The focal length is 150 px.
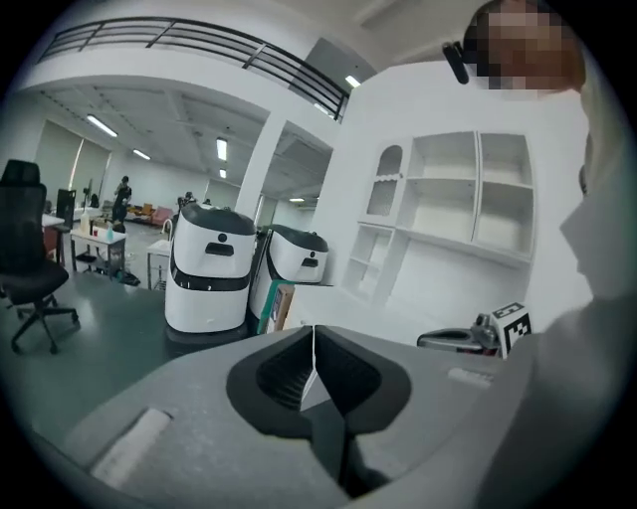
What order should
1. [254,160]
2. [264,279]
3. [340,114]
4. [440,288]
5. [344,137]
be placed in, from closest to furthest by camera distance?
[440,288]
[264,279]
[254,160]
[344,137]
[340,114]

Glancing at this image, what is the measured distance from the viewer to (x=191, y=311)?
0.757 metres

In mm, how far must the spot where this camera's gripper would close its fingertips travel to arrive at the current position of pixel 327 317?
587

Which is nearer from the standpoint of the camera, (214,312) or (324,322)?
(324,322)

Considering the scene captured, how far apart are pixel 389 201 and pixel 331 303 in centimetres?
72.6

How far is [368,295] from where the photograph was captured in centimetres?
106.5

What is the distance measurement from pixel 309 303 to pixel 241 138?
11.244 ft

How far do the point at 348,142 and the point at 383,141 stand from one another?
102.7 cm

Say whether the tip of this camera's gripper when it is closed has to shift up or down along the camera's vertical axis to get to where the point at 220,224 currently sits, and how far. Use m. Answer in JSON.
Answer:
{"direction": "up", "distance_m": 0.223}

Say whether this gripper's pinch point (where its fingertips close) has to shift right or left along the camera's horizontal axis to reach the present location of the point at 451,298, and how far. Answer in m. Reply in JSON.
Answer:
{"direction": "right", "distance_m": 0.779}

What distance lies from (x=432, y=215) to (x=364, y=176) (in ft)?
2.751

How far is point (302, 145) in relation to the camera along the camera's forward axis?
2.427 metres

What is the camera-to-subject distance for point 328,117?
182.6 cm

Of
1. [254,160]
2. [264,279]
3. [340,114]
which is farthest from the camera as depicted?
[340,114]

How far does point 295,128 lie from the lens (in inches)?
67.78

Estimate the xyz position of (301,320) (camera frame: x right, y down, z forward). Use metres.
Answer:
(-0.090, 0.380, 0.790)

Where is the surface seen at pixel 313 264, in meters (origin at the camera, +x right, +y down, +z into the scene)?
(-0.038, 0.109, 1.317)

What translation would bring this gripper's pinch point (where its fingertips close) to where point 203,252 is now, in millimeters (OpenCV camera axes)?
(-670, -57, 642)

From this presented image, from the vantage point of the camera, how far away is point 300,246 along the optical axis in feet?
3.962

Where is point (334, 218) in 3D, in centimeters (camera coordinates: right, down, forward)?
(20.4, -39.9, 169.5)

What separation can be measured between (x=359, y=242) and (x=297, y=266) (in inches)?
21.10

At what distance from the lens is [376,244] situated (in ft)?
3.901

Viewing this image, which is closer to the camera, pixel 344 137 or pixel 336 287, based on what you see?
pixel 336 287

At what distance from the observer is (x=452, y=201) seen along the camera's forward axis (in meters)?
0.748

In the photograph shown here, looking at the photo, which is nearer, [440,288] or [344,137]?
[440,288]

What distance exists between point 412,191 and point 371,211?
1.014ft

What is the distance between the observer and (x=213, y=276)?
2.707 ft
